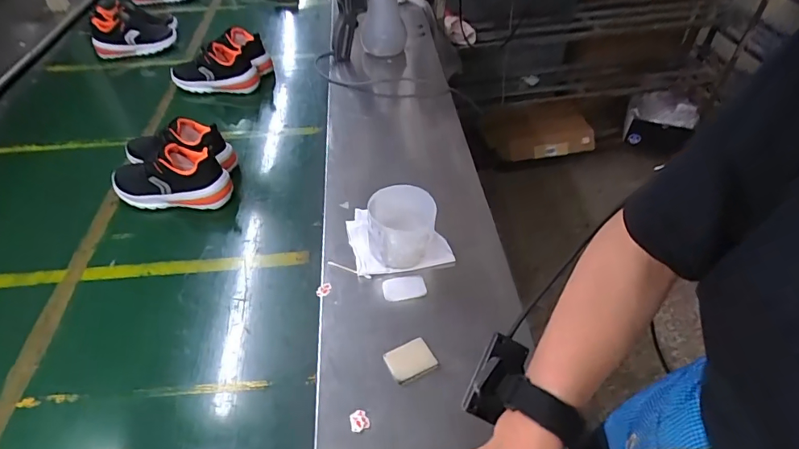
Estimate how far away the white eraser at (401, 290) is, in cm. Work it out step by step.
Endpoints: (382, 292), (425, 285)
Actual size ≈ 5.9 cm
Size in the image = sqrt((425 - 382)^2 + (292 - 285)^2) = 44 px
Focal length ≈ 460 px
Distance = focal length * actual size / size in the image = 460 * 5.9 / 44 = 61.7 cm
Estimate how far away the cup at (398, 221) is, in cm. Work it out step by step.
Endpoints: (402, 184), (402, 268)
Actual size ≈ 12.1 cm
Size in the image = 268 - 184 = 84 px
Distance = focal length * actual size / size in the image = 460 * 12.1 / 84 = 66.3 cm
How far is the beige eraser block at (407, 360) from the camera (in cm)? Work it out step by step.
Endpoints: (389, 371), (430, 350)
Actual size ≈ 5.7 cm
Size in the image = sqrt((430 - 389)^2 + (371 - 350)^2) = 46 px
Distance = focal length * actual size / size in the image = 460 * 5.7 / 46 = 57.0 cm
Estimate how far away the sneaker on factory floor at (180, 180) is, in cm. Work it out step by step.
Endpoints: (111, 176), (230, 176)
Actual size ≈ 20.7 cm
Size in the image = 230 - 111 = 119 px
Distance = focal length * actual size / size in the image = 460 * 20.7 / 119 = 80.0 cm
